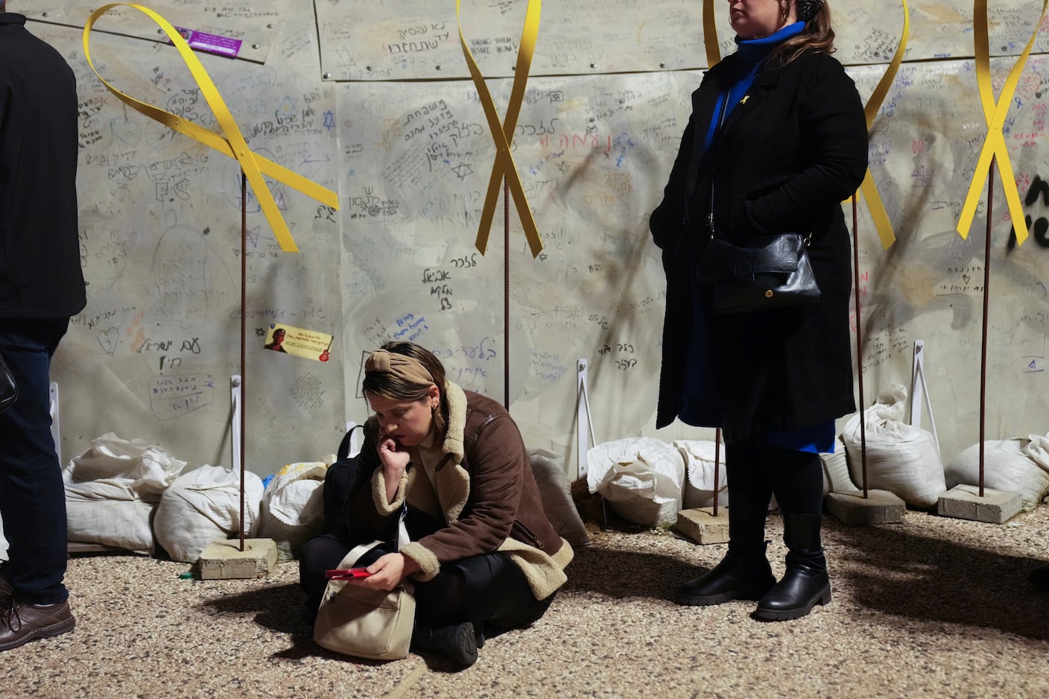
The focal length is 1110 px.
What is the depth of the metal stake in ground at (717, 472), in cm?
381.8
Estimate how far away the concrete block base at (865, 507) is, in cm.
396.1
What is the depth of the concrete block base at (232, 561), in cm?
352.5
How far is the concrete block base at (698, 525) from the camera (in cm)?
380.9
